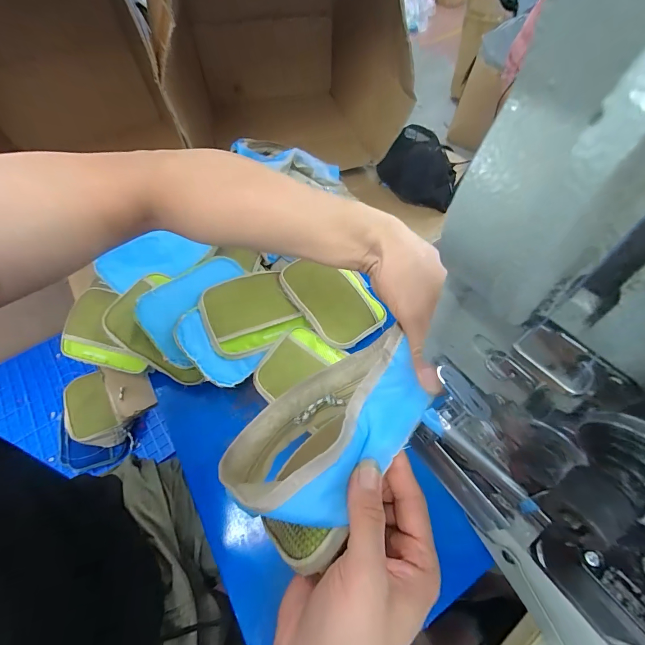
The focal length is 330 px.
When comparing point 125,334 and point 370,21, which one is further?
point 370,21

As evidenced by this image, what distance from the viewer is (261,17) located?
3.115 feet

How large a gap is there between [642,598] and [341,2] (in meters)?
1.266

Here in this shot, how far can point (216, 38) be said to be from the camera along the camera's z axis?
102.4 cm

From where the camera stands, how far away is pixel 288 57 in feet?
3.548

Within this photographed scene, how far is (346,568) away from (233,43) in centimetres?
136.1

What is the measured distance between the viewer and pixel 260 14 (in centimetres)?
93.9

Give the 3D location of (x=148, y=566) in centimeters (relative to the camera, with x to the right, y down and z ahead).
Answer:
(-22.9, 32.2, 43.0)

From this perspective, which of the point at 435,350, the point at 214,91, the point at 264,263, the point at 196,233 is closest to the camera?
the point at 435,350

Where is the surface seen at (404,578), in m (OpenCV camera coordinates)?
(0.048, 0.150, 0.192)

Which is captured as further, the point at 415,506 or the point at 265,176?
the point at 265,176

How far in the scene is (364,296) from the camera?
0.598 meters

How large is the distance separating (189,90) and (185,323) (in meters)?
1.177

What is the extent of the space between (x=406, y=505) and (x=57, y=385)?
1030 mm

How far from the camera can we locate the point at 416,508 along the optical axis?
8.56 inches

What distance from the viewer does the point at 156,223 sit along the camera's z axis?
29.1 cm

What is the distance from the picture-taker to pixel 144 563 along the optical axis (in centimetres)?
43.0

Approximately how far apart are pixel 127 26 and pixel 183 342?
74.6 cm

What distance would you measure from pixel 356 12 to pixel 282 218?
41.37 inches

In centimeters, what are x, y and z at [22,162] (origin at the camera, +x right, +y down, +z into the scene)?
(-22.3, -11.9, 24.3)

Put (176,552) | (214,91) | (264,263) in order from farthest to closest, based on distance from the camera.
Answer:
(214,91) → (264,263) → (176,552)

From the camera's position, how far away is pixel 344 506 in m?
0.205
